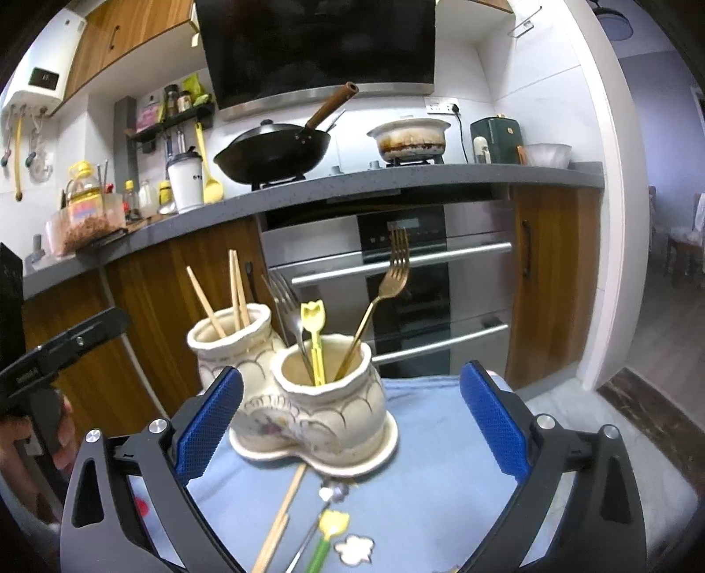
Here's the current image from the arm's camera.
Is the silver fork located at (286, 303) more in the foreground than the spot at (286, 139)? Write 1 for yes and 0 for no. 1
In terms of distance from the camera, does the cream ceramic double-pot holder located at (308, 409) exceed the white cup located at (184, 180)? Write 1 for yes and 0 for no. 0
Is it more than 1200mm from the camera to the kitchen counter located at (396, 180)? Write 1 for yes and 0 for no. 0
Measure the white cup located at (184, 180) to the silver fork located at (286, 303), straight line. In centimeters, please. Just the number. 44.7
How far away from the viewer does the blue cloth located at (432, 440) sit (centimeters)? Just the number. 23.8
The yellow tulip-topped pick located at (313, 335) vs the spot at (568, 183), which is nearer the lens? yellow tulip-topped pick located at (313, 335)
